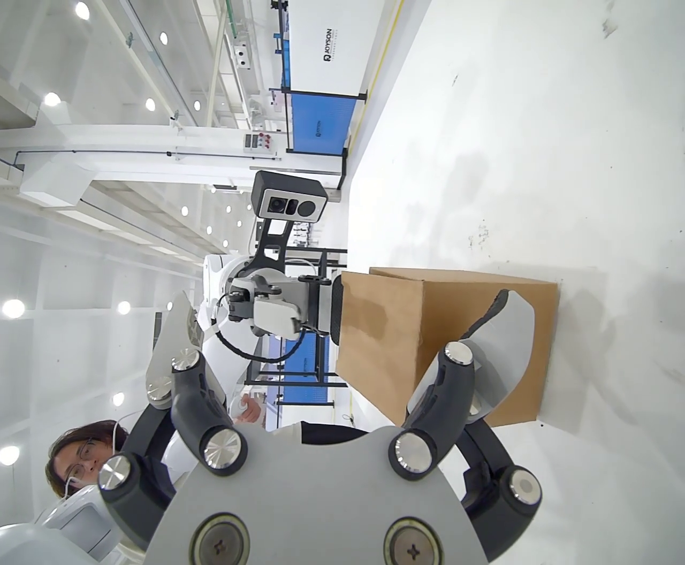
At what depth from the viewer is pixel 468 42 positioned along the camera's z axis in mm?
213

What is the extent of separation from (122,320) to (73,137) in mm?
2733

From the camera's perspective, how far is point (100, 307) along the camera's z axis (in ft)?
12.509

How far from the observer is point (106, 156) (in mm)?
3124

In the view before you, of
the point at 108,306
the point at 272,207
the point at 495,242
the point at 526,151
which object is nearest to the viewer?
the point at 526,151

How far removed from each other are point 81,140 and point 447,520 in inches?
181.24

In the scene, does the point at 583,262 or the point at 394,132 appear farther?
the point at 394,132

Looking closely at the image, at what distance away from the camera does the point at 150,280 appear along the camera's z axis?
14.923ft

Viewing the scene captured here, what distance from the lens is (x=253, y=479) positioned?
0.052 meters

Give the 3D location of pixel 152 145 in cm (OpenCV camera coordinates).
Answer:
(-228.8, -162.5, 320.2)

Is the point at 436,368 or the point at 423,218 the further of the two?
the point at 423,218

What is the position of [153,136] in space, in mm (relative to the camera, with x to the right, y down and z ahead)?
(-2289, -1749, 3206)

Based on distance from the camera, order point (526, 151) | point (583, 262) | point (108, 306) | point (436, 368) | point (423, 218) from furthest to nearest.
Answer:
1. point (108, 306)
2. point (423, 218)
3. point (526, 151)
4. point (583, 262)
5. point (436, 368)

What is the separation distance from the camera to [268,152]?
3.447 meters

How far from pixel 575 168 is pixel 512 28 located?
0.406 feet

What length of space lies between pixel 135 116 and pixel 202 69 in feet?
4.738

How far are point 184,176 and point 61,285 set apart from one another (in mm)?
2274

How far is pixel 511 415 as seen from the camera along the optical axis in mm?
125

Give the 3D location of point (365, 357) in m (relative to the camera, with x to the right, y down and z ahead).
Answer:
(0.022, 0.057, 0.170)

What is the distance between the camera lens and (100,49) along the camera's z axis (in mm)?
3077

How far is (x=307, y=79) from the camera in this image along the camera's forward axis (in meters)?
2.535

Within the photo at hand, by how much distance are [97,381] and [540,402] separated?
540.5 cm

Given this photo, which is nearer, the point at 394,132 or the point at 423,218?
the point at 423,218
